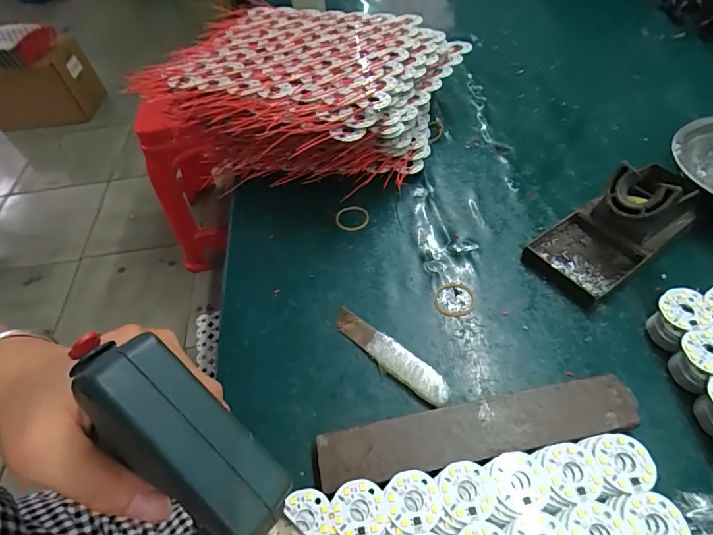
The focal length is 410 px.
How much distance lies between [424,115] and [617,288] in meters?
0.258

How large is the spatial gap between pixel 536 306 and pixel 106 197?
1603 mm

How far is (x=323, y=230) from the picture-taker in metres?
0.388

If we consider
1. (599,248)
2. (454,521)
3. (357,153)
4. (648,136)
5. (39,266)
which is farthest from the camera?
(39,266)

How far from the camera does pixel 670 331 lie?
0.934ft

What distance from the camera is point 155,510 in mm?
181

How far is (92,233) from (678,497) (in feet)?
5.253

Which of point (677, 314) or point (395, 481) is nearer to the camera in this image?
point (395, 481)

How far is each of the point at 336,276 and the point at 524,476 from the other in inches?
7.77

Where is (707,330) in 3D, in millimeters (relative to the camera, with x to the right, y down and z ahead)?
(234, 42, 274)

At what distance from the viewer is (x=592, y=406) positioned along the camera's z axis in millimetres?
261

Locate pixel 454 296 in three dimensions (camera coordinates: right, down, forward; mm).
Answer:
(79, 24, 335)

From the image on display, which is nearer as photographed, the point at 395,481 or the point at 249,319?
the point at 395,481

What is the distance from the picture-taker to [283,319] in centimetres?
33.2

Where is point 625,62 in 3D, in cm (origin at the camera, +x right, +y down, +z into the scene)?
(33.7, -25.7, 51.7)

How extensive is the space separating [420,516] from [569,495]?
0.084 m

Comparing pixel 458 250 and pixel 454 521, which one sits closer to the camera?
pixel 454 521

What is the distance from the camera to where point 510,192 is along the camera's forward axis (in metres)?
0.400

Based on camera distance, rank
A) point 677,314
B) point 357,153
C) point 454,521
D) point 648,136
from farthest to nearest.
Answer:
point 648,136
point 357,153
point 677,314
point 454,521

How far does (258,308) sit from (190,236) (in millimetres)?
922

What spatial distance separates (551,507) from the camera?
0.745 ft

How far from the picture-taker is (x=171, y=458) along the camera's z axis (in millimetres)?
137

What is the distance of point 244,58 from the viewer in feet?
1.357
